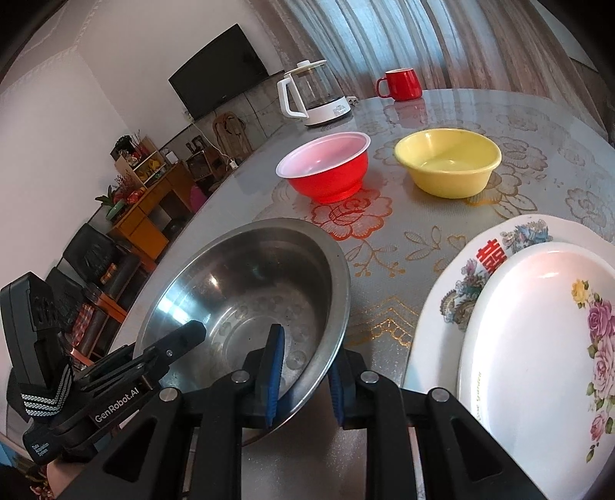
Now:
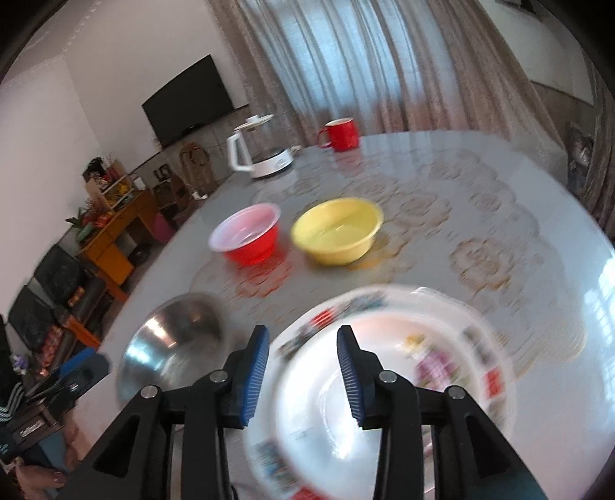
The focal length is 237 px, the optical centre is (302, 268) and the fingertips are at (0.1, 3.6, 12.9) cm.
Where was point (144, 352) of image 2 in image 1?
[183, 306]
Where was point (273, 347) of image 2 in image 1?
[431, 300]
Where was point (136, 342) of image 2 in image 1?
[172, 293]
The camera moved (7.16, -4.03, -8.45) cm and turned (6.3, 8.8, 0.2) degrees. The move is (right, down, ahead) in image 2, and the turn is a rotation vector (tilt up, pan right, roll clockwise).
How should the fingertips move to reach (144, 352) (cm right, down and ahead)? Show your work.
Match in image 1: (183, 306)
Lens distortion: too large to triangulate
Estimated depth ≈ 24.3 cm
Right of the camera ≈ -20.5 cm
Down from the camera ≈ 11.0 cm
From the fingertips = (right, down, depth) - fingertips = (-20.5, 11.0, 24.3) - (0.1, 3.6, 12.9) = (-20.6, 7.4, 11.4) cm
Between the fingers? no
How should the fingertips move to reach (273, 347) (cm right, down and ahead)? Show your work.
Match in image 1: (431, 300)
Lens distortion: too large to triangulate
Estimated depth ≈ 19.3 cm
Right of the camera ≈ -2.5 cm
Down from the camera ≈ 6.8 cm
From the fingertips = (right, down, depth) - fingertips = (-2.5, 6.8, 19.3) - (0.1, 3.6, 12.9) = (-2.6, 3.2, 6.4) cm
Between the fingers? no
